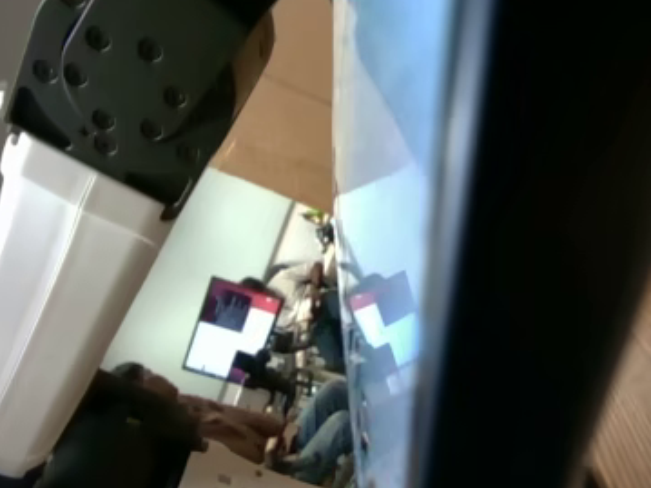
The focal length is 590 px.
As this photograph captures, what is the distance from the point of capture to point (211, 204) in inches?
151.86

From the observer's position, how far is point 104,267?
0.23m

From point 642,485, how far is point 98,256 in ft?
1.50

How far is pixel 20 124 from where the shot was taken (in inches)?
7.97

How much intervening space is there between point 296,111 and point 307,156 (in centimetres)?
6.2

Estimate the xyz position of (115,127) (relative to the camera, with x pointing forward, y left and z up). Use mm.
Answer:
(190, 62, 35)

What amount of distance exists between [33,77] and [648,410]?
0.50 meters

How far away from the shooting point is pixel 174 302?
12.695 feet

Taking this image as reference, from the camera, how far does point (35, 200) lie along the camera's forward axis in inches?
8.46

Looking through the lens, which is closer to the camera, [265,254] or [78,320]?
[78,320]

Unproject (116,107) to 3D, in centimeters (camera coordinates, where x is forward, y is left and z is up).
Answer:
(18.6, 6.1, 4.0)

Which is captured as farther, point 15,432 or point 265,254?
point 265,254

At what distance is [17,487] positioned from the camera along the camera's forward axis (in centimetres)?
29.1

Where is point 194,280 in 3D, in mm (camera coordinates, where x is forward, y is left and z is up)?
(3889, 808, -234)

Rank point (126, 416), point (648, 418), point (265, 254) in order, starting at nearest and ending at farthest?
1. point (126, 416)
2. point (648, 418)
3. point (265, 254)

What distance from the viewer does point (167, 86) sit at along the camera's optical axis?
0.18 m

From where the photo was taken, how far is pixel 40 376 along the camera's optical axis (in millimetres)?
258

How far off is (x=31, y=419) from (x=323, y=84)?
61.9cm

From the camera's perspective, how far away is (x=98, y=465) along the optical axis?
31.5cm

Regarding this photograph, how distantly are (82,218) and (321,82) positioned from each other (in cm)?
62.8

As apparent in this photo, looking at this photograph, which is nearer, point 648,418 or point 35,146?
point 35,146

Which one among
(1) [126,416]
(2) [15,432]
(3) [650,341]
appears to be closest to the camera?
(2) [15,432]

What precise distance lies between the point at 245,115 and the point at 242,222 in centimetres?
312.6
